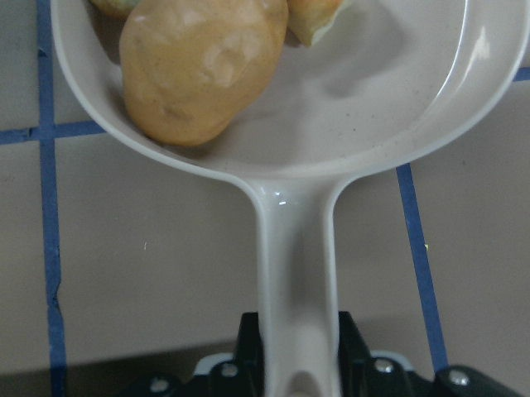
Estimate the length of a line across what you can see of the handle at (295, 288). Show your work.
True span ≈ 2.9 cm
Edge pixels: (258, 288), (336, 288)
Span in the image = 336 - 258 = 78 px
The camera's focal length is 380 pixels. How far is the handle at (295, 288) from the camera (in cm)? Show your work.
Depth = focal length × true span / span in the image = 380 × 2.9 / 78 = 14.1 cm
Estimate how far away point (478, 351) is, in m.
0.254
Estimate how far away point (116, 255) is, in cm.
25.7
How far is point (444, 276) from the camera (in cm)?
26.0
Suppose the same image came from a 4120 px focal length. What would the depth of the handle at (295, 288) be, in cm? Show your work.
Depth = focal length × true span / span in the image = 4120 × 2.9 / 78 = 153.2 cm
